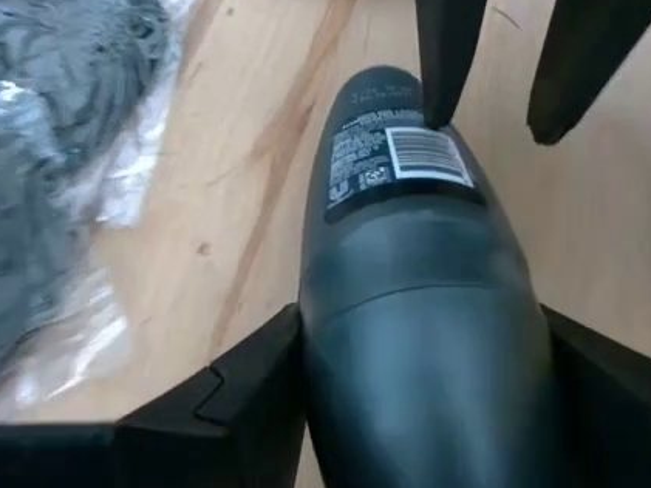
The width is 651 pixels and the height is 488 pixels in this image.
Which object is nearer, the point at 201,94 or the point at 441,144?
the point at 441,144

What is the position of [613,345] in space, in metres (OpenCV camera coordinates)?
(0.047, 0.017, 0.078)

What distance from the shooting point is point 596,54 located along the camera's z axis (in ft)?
0.333

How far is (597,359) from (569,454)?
0.017m

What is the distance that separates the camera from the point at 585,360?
74 mm

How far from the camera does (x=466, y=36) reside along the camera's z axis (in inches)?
4.00

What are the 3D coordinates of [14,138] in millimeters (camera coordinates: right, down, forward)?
(-92, -31, 154)

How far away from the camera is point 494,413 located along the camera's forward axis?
0.216ft

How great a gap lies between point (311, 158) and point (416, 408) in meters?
0.108

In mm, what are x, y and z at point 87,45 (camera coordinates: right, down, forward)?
(-79, -66, 171)

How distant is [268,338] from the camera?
0.086 meters

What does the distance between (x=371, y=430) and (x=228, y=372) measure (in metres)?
0.022

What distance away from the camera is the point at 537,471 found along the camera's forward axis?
0.213 feet

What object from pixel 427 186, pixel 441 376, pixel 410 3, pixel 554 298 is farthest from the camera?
pixel 410 3

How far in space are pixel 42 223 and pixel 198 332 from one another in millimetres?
55

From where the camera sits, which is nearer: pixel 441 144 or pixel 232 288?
pixel 441 144

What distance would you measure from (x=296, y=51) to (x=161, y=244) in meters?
0.083

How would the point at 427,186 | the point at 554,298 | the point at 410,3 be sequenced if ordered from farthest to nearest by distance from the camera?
the point at 410,3
the point at 554,298
the point at 427,186

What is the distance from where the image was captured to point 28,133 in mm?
156

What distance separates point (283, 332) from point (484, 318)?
0.035 m

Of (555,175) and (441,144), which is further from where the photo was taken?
(555,175)

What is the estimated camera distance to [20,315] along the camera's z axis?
0.456 feet

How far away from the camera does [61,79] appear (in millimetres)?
165
